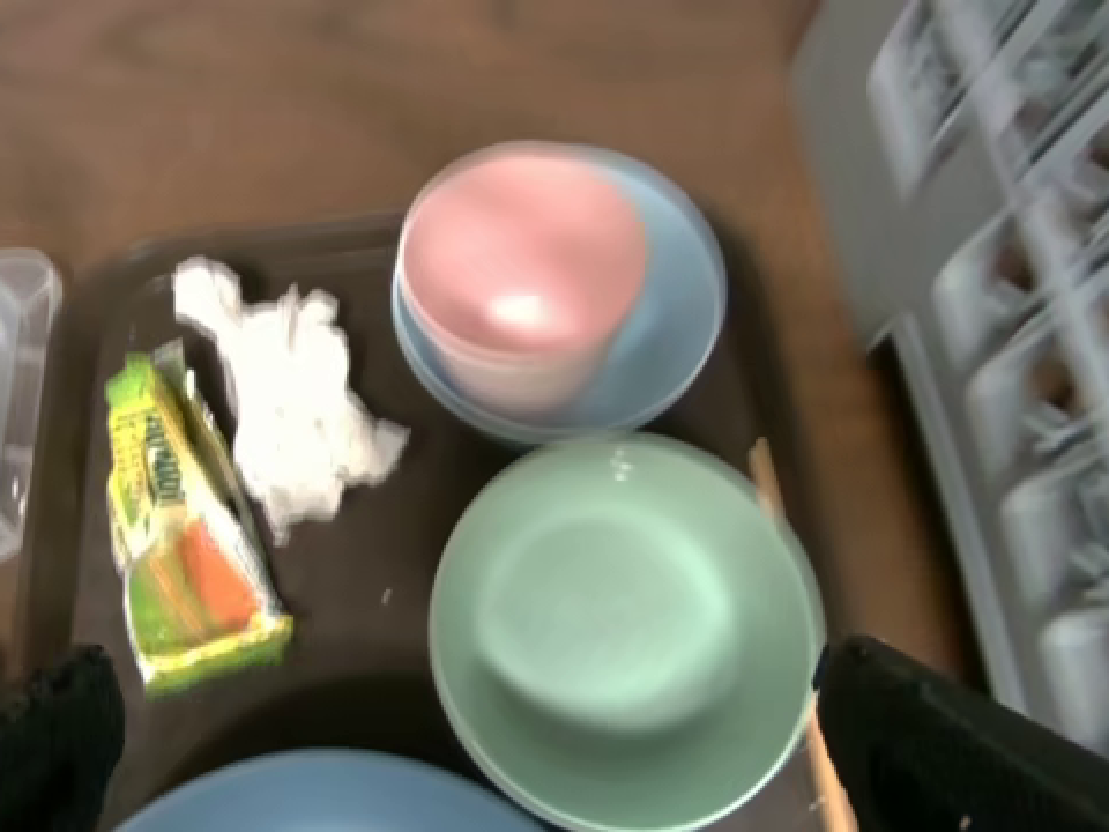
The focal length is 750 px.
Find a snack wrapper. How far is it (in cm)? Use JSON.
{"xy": [211, 625], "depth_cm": 27.5}
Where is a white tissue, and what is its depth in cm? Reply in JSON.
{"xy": [313, 449], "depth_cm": 28.7}
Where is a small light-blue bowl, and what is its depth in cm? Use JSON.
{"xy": [673, 327], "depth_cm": 27.6}
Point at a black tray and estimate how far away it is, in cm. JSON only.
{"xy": [350, 692], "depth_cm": 27.4}
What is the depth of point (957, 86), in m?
0.25
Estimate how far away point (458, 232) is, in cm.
24.4
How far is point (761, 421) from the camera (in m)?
0.30
